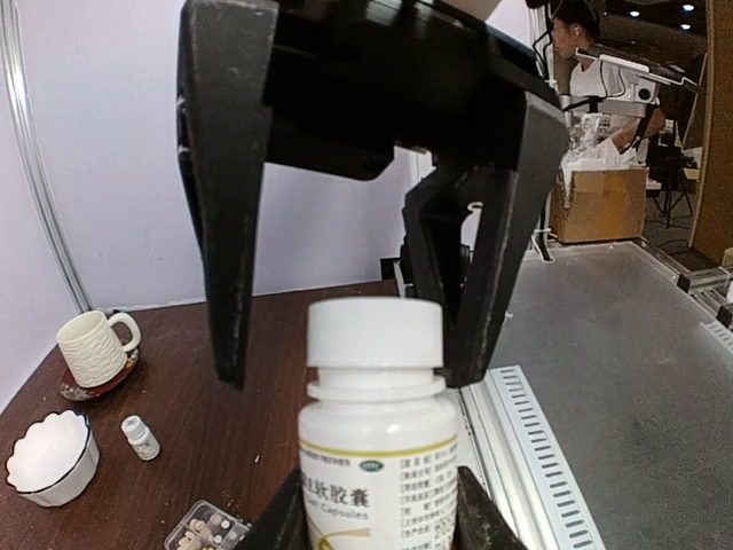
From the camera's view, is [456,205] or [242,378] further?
[456,205]

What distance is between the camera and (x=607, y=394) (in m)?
0.383

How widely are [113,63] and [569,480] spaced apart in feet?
3.023

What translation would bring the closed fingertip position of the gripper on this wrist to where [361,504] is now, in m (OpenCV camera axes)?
(-0.004, -0.014, -0.032)

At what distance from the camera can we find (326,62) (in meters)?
0.082

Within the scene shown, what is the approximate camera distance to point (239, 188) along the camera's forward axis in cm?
6.5

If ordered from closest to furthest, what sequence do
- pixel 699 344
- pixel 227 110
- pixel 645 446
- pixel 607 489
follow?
pixel 227 110 → pixel 607 489 → pixel 645 446 → pixel 699 344

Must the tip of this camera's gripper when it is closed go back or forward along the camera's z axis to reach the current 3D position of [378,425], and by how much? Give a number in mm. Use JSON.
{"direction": "back", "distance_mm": 29}

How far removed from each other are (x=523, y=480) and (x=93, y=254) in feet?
2.946

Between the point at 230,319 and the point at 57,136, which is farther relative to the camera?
the point at 57,136

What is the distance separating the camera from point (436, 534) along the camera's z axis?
0.064 m

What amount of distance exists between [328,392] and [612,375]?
46.3cm

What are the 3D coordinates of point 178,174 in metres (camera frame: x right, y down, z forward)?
(-0.371, -0.209, 0.635)

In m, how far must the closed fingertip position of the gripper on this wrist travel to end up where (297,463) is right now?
0.311

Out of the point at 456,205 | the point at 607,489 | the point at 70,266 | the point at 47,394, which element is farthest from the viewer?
the point at 70,266

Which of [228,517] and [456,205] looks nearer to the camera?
[456,205]

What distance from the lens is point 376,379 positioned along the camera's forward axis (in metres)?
0.068

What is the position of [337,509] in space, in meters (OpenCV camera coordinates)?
(-0.007, 0.041, 0.063)

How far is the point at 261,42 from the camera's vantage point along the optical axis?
0.200 feet

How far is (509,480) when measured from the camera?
316 millimetres

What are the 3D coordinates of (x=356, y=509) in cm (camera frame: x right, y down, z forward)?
(-0.4, 4.0, 6.1)

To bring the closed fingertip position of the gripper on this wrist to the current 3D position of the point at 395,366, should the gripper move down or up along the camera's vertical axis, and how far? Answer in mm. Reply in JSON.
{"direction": "up", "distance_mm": 39}

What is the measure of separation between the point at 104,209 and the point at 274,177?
1.259 feet

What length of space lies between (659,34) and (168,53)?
165.41 inches

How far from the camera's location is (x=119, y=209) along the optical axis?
2.152ft

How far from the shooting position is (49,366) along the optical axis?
21.11 inches
